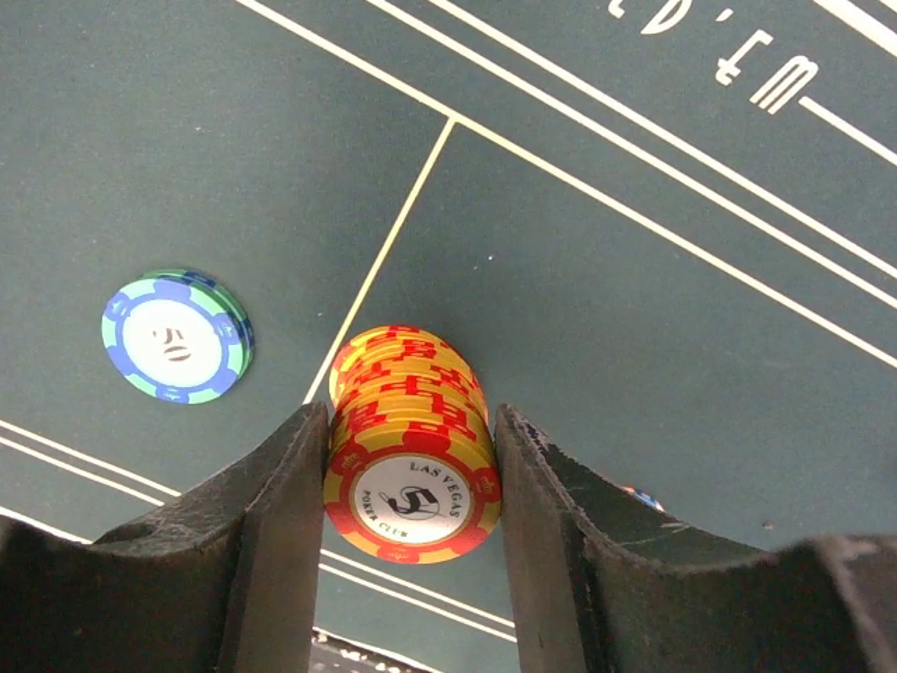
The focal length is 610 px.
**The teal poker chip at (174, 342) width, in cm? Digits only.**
3.9

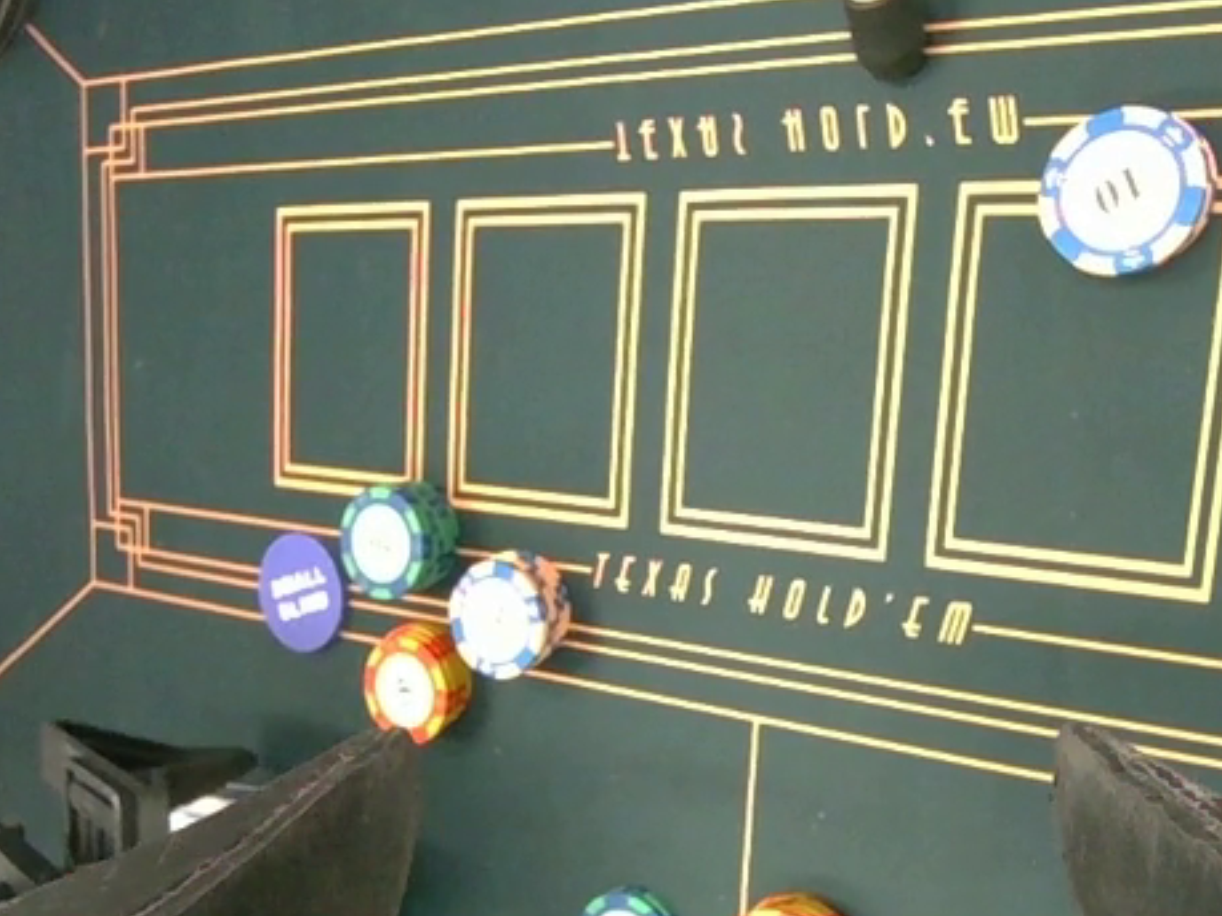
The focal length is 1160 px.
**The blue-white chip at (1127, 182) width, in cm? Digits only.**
4.1

